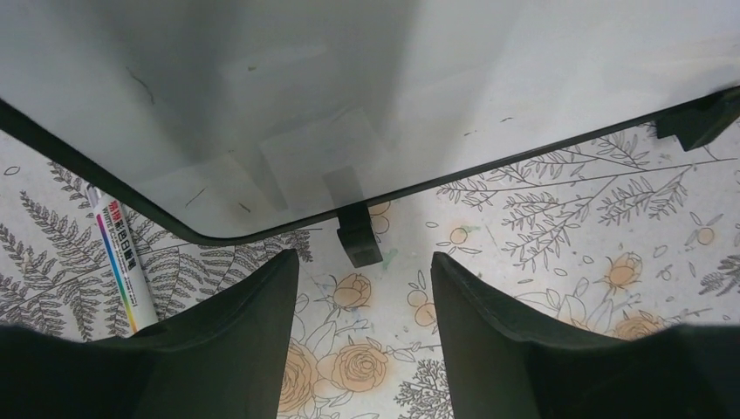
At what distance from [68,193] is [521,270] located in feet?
0.70

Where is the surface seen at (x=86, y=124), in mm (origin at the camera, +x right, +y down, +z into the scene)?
(-58, -18, 75)

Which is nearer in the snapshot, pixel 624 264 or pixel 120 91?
pixel 120 91

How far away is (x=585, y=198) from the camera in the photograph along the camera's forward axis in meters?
0.18

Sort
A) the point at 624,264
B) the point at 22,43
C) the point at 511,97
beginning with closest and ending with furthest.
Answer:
the point at 22,43 → the point at 511,97 → the point at 624,264

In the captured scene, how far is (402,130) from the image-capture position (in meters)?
0.11

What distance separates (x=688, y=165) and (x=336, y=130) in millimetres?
189

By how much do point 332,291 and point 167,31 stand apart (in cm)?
13.7

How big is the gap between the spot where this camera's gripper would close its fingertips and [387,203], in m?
0.04

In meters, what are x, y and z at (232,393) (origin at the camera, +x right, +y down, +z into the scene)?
(-0.029, 0.038, 0.078)

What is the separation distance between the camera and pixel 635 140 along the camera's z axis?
0.598ft

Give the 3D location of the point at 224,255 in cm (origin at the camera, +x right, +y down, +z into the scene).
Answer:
(-6.8, 1.9, 17.3)

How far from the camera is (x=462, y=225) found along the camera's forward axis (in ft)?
0.59

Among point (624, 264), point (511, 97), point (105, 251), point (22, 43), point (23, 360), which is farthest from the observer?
point (624, 264)

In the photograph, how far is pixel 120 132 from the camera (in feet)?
0.26

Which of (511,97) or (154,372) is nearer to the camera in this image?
(154,372)

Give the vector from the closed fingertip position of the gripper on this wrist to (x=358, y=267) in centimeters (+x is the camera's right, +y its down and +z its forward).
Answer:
(-0.4, 0.7, 2.9)

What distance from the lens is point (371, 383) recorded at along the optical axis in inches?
7.40

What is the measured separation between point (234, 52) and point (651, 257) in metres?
0.22

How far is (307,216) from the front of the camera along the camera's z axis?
149 mm

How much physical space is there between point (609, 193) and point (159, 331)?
19.8 cm

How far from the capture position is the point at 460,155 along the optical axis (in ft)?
0.44

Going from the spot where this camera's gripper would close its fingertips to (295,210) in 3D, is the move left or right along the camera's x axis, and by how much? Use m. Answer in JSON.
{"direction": "left", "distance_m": 0.026}

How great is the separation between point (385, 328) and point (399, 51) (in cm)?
13.9

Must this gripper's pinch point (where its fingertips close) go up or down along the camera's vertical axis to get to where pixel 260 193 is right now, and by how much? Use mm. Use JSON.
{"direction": "up", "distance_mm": 25}

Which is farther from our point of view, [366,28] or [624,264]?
[624,264]

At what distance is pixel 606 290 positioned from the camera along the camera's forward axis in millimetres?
192
